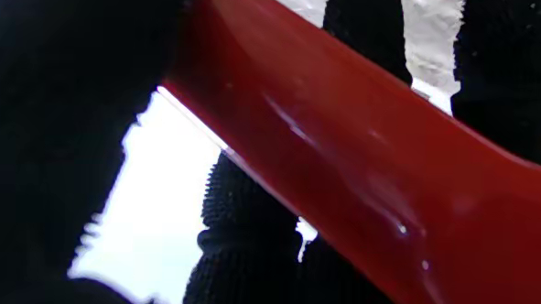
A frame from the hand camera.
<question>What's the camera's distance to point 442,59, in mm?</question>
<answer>The depth of point 442,59 is 367 mm.</answer>
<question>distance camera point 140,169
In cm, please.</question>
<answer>In this image, the depth of point 140,169 is roughly 63.4 cm.</answer>
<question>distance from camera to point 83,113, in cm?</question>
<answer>Along the camera's viewing axis, point 83,113 is 6.5 cm out.</answer>
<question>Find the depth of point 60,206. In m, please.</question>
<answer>The camera is separated from point 60,206 by 0.063 m.</answer>
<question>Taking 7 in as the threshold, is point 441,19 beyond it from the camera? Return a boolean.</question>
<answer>True</answer>
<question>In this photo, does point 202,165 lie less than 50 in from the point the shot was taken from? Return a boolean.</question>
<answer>True</answer>
